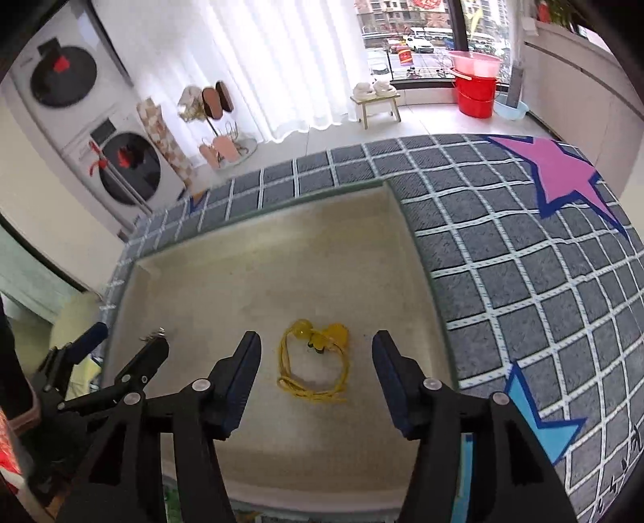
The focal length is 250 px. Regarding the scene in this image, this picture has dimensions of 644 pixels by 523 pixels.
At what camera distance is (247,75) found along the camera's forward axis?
1143mm

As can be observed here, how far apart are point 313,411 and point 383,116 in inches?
68.55

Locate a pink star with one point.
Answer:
(564, 173)

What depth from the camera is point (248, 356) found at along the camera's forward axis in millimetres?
96

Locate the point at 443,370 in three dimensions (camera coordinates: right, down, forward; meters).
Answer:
(0.067, 0.050, 0.109)

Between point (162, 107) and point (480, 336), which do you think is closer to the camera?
point (480, 336)

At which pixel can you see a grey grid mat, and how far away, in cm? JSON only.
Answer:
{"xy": [503, 262], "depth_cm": 14.7}

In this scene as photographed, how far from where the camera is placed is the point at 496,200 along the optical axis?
17.4 centimetres

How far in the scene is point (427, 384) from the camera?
7.3cm

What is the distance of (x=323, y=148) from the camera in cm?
133.1

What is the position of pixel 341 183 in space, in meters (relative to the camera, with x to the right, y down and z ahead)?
(0.027, -0.093, 0.239)

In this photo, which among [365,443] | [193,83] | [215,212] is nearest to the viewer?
[365,443]

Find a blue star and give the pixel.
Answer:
(535, 422)

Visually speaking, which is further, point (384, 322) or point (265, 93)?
point (265, 93)

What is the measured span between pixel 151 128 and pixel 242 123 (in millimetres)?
655

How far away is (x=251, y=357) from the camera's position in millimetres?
99

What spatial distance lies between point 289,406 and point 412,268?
0.121 metres

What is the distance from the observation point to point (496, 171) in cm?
19.0

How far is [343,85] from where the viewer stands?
4.039ft

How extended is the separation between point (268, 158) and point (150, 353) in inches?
61.07
